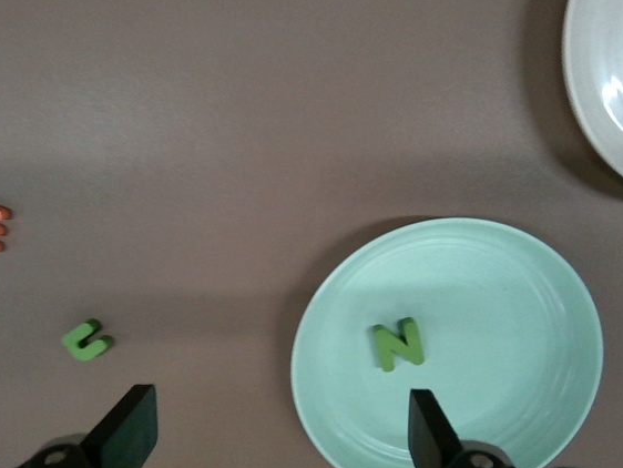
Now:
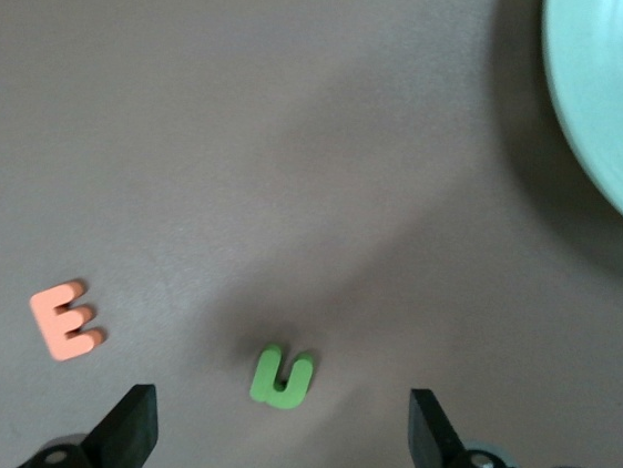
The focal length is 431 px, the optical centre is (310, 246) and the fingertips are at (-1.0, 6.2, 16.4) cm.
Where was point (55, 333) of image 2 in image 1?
out of view
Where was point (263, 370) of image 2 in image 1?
[77, 332]
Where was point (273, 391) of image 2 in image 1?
[75, 345]
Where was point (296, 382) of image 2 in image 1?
[92, 348]
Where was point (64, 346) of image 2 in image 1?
out of view
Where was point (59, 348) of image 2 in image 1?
out of view
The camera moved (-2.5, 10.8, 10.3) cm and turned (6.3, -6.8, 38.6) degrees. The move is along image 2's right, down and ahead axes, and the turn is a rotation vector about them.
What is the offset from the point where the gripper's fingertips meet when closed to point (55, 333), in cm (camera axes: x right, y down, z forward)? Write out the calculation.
Same point in image 1: out of view, so can't triangulate
Estimated depth: about 18.6 cm
Right of the camera = (x - centre x) * depth / focal length = (55 - 310) * 18.6 / 431 = -11.0 cm
Down from the camera = (y - centre y) * depth / focal length = (333 - 246) * 18.6 / 431 = 3.8 cm
Offset = (right, down, depth) - fingertips = (-11.0, 3.8, 18.6) - (-1.0, 6.2, 16.4) = (-10.0, -2.4, 2.2) cm
Would closing now pinch that exact spot? no
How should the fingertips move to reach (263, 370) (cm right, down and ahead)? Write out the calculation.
Same point in image 1: (77, 332)
Lens distortion: small
With the camera's turn undone = (77, 332) rotated by (-6.3, 6.8, -38.6) degrees = (245, 486)
Shift in y = 486 - 370 = 116 px
Pixels from centre = 486 - 246 = 240 px
Depth = (focal length * move down - pixels from centre * move ahead) / shift = (431 * 10.8 - 240 * 10.3) / 116 = (4654.8 - 2472) / 116 = 2182.8 / 116 = 18.8 cm
Right of the camera = (x - centre x) * depth / focal length = (263 - 310) * 18.8 / 431 = -2.1 cm
Down from the camera = (y - centre y) * depth / focal length = (370 - 246) * 18.8 / 431 = 5.4 cm
Offset = (right, down, depth) - fingertips = (-2.1, 5.4, 18.8) - (-1.0, 6.2, 16.4) = (-1.1, -0.8, 2.4) cm
Would closing now pinch that exact spot? no
